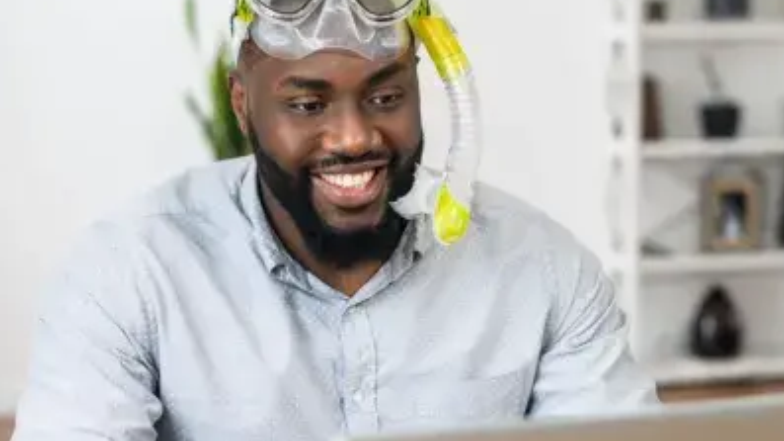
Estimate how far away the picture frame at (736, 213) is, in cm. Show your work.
Edge pixels: (732, 164), (732, 250)
Real size ≈ 27.9 cm
Size in the image = 250 - 164 = 86 px
Focal length ≈ 1740 px
Distance = focal length * real size / size in the image = 1740 * 27.9 / 86 = 564.5 cm
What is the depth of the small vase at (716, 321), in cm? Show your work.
Edge pixels: (716, 284), (716, 359)
Real size ≈ 23.8 cm
Size in the image = 359 - 284 = 75 px
Distance = focal length * real size / size in the image = 1740 * 23.8 / 75 = 552.2 cm
